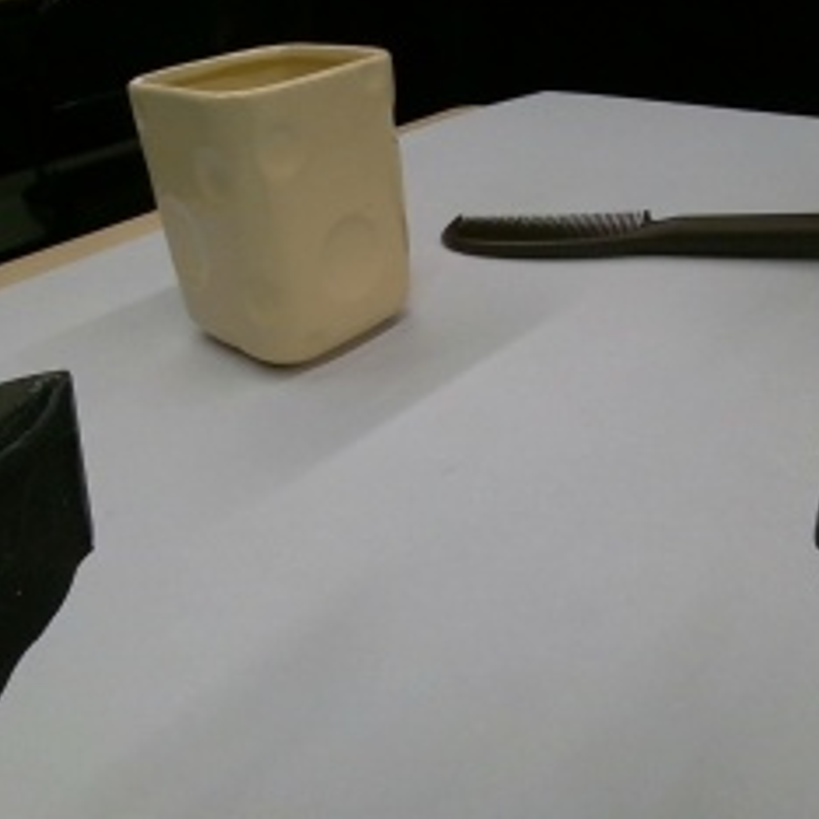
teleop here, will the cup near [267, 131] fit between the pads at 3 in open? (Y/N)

N.

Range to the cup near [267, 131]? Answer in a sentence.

The distance from the camera to the cup near [267, 131] comes out to 10.2 in.

